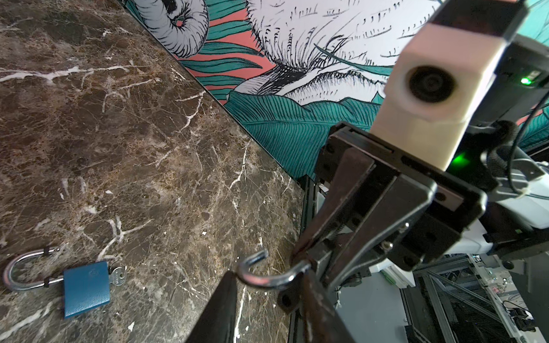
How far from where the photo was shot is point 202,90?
1.857ft

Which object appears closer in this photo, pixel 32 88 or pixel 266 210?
pixel 32 88

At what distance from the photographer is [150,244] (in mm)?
317

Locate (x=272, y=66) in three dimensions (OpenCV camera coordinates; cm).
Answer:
(-0.6, -27.0, 58.2)

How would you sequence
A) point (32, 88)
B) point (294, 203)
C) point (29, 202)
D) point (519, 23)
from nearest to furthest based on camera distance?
point (519, 23), point (29, 202), point (32, 88), point (294, 203)

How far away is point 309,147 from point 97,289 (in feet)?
1.92

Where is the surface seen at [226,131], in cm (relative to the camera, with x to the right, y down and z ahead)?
(-12.6, -10.0, 56.2)

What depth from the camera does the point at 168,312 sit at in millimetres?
299

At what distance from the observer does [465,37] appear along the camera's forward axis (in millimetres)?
87

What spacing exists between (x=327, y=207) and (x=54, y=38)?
508 millimetres

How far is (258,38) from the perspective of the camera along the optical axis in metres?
0.55

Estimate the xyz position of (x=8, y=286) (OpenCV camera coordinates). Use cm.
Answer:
(-25.4, 10.2, 20.6)

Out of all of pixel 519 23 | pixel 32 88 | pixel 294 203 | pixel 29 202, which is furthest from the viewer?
pixel 294 203

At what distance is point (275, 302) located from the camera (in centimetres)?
43.1

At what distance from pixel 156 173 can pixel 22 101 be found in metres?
0.19

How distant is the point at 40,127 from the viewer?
0.28 metres

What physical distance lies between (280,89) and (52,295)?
57.2cm

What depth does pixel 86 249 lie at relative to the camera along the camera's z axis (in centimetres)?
26.4

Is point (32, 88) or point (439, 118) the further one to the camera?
point (32, 88)

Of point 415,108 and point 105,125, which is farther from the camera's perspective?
point 105,125

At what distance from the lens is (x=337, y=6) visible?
0.48 meters

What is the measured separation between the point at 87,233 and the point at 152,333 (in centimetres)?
14.1

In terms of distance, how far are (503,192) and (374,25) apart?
1.412ft
